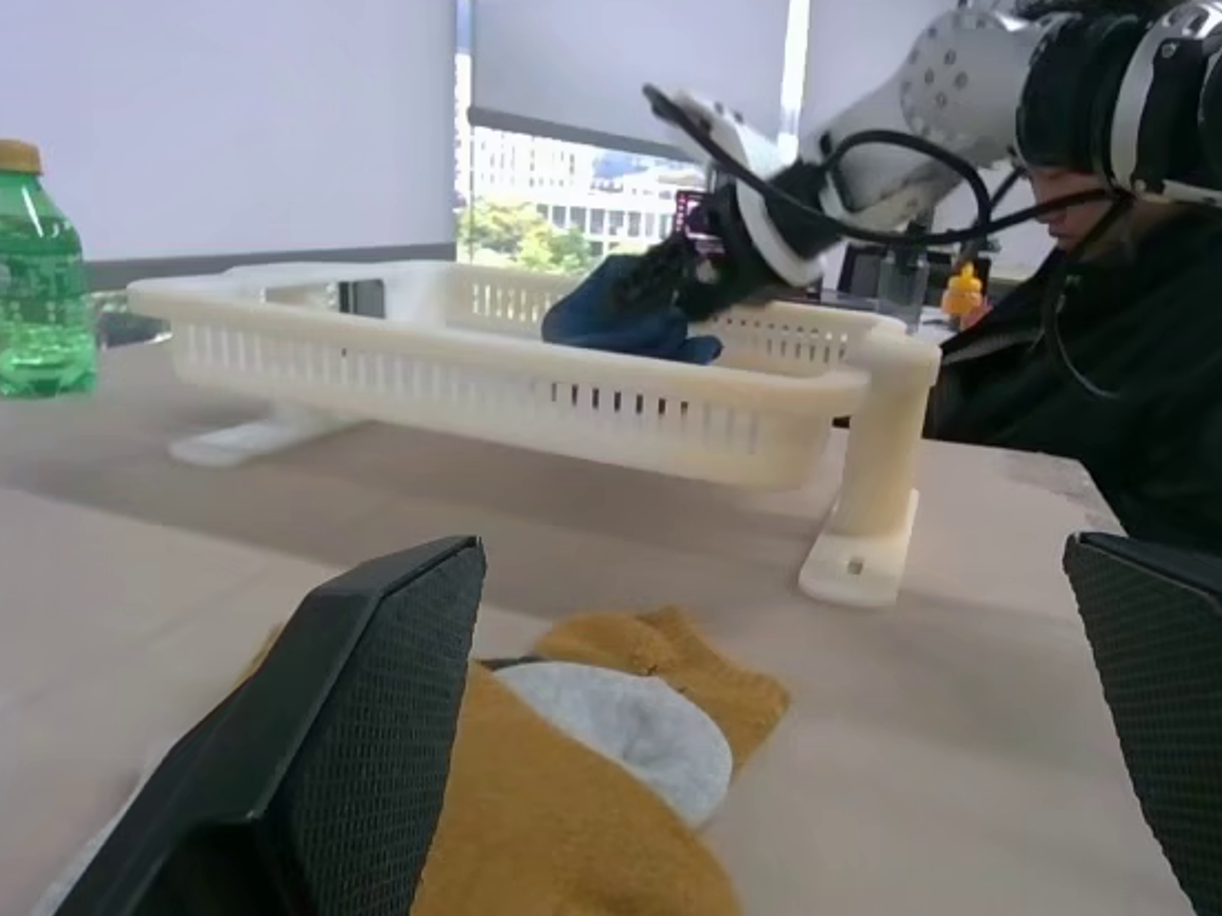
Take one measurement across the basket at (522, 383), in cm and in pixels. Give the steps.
Real size ≈ 33.5 cm
Opposite edges: (172, 346), (920, 426)
Size in pixels = √((920 - 172)² + (426 - 346)²) = 752 px
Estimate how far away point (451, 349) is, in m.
0.342
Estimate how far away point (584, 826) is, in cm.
19.7
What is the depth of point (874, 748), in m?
0.267
